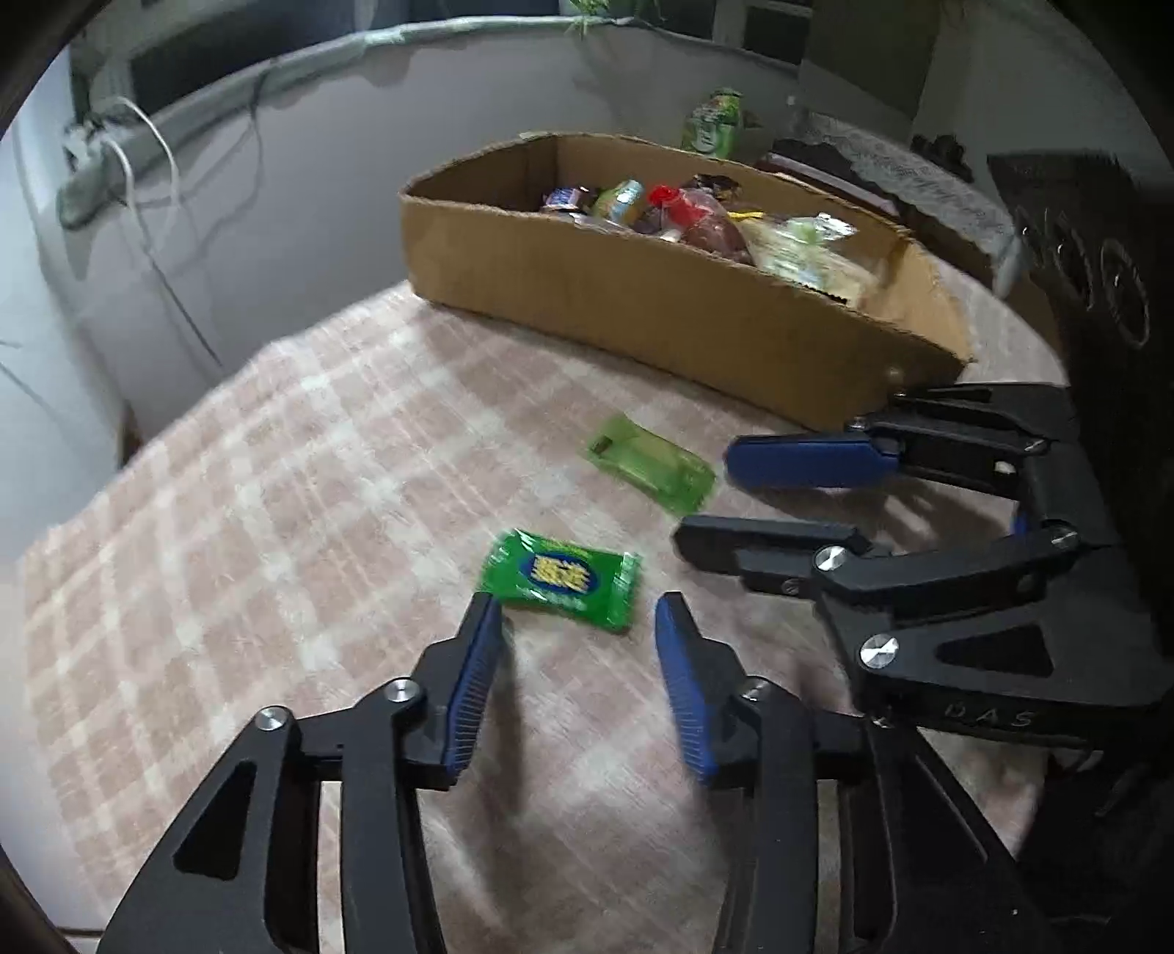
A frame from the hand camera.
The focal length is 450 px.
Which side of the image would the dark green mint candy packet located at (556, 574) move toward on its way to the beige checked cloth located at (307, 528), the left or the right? left
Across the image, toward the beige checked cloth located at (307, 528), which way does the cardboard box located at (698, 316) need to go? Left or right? left
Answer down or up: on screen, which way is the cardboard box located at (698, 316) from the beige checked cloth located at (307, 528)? up
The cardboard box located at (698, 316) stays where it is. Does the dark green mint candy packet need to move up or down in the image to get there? up
